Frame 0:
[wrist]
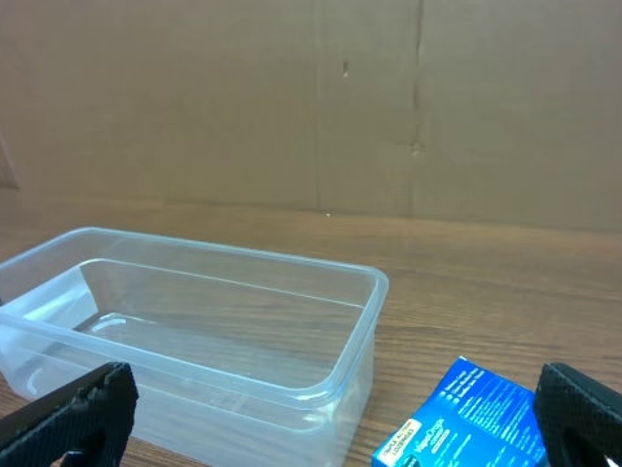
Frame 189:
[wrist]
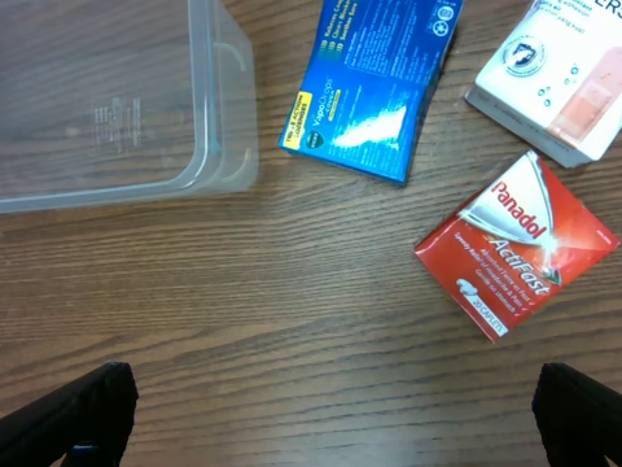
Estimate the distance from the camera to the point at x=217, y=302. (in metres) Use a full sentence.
The image puts the point at x=217, y=302 at a depth of 0.305 m.
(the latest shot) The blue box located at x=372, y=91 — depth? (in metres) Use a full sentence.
The distance between the camera and the blue box located at x=372, y=91 comes out to 0.244 m.
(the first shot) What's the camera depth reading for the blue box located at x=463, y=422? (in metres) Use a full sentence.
The distance from the camera to the blue box located at x=463, y=422 is 0.262 m.
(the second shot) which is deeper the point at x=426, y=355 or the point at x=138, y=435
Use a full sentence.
Of the point at x=426, y=355 and the point at x=138, y=435, the one sitting further away is the point at x=138, y=435.
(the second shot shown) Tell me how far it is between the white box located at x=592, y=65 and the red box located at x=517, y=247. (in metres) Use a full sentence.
A straight line from the white box located at x=592, y=65 to the red box located at x=517, y=247 would be 0.101 m long.
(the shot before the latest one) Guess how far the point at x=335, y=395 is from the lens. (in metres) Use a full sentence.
Relative to the camera, the point at x=335, y=395 sits at a depth of 0.217 m.
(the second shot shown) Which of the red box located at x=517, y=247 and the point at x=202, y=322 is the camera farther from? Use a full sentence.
For the red box located at x=517, y=247 versus the point at x=202, y=322, the deeper object is the point at x=202, y=322.
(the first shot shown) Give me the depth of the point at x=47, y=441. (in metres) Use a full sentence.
The camera is separated from the point at x=47, y=441 by 0.070 m.
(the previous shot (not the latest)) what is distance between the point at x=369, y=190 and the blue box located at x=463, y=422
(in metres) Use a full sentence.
The Euclidean distance from the point at x=369, y=190 to the blue box located at x=463, y=422 measures 0.424 m.
